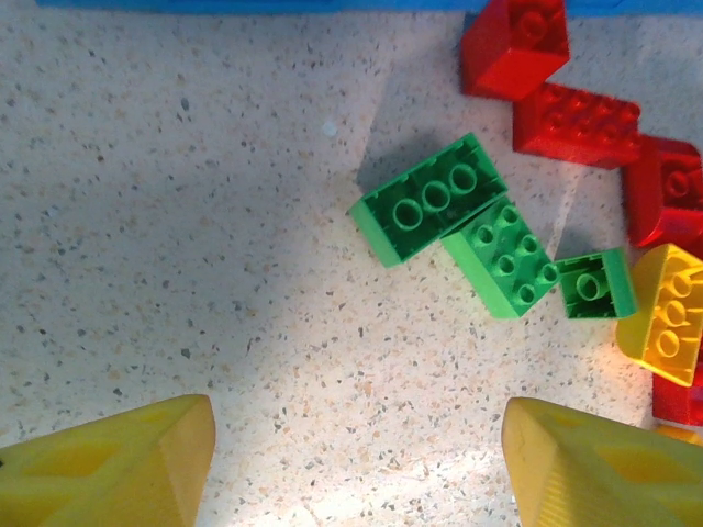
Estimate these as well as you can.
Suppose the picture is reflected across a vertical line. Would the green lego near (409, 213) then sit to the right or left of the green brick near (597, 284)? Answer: right
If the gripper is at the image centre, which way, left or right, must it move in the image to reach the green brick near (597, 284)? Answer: right
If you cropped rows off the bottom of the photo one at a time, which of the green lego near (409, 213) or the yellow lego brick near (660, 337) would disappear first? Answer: the yellow lego brick
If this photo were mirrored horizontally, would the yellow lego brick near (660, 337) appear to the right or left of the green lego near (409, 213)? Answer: left
